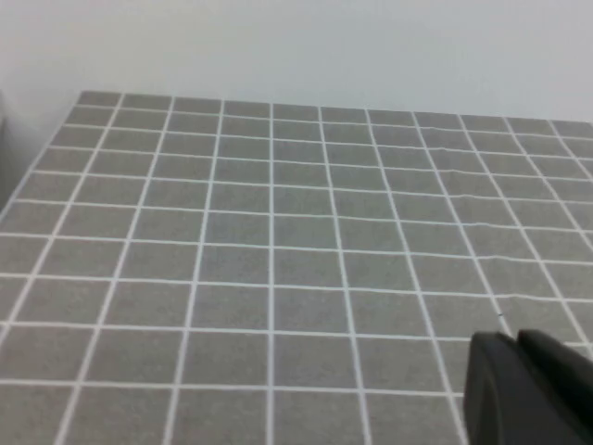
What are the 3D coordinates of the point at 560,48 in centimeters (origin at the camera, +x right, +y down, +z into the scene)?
(26.6, -18.1, 56.3)

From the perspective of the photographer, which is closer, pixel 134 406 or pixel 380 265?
pixel 134 406

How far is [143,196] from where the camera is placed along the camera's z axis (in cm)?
41.9

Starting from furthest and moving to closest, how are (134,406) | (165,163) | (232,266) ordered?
1. (165,163)
2. (232,266)
3. (134,406)

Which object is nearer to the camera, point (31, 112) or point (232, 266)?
point (232, 266)

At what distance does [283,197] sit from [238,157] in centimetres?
6.7

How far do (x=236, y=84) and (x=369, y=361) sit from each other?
0.33 meters

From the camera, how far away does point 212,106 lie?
0.54 m

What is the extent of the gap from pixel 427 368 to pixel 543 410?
0.25m

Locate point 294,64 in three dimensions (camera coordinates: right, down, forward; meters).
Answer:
(0.001, -0.160, 0.542)

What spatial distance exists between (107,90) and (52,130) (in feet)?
0.23

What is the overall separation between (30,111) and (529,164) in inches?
18.63

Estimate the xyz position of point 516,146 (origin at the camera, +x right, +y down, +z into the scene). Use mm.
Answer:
(221, -83, 558)

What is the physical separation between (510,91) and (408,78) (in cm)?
11.3

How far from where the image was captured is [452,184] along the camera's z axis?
0.49m

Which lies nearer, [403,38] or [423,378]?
[423,378]

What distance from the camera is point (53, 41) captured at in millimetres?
496

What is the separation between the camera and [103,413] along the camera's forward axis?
0.28m

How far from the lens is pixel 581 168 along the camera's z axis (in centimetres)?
54.0

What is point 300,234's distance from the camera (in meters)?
0.41

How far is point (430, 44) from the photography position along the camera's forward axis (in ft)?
1.79

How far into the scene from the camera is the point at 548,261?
0.41 meters

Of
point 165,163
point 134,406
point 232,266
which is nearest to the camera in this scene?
point 134,406
